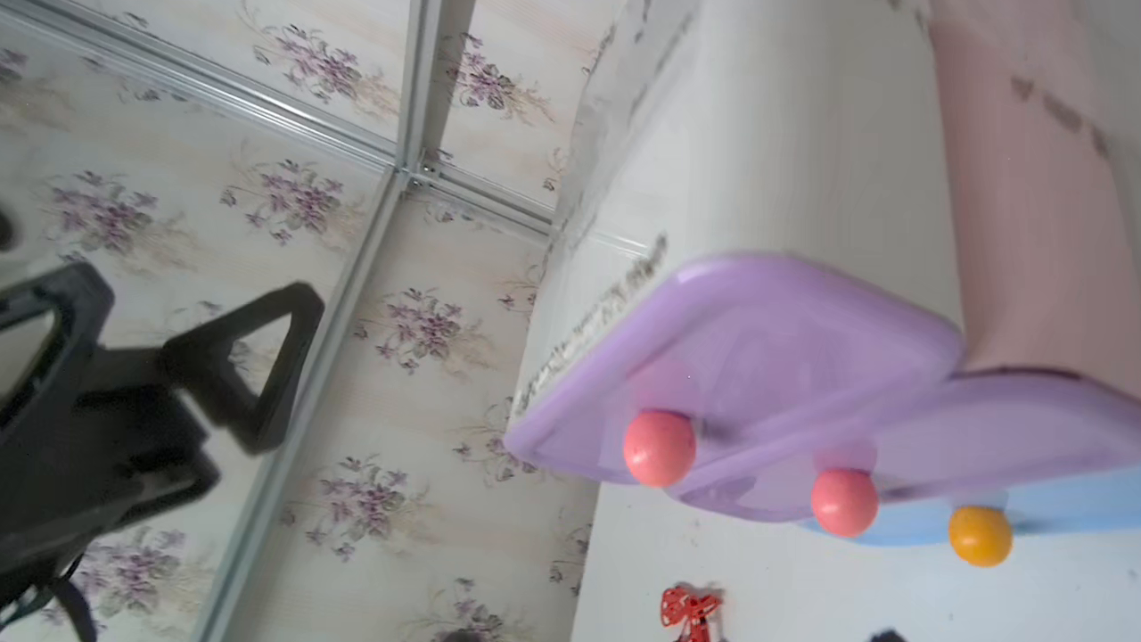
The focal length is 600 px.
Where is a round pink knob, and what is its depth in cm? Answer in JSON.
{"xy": [663, 434], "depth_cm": 18.5}
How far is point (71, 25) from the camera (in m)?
0.731
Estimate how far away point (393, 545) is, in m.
0.757
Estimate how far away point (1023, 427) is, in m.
0.155
